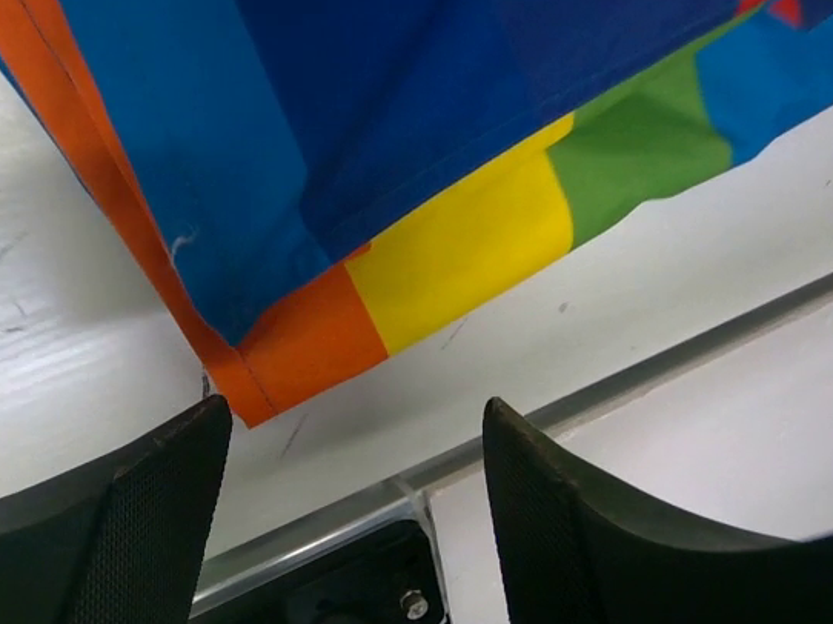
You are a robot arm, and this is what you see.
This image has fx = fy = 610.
Along where the gripper points, the separation between its tips and the blue fabric at (801, 71) is 11.7 cm.
To line up with the blue fabric at (801, 71), the gripper must shift right.
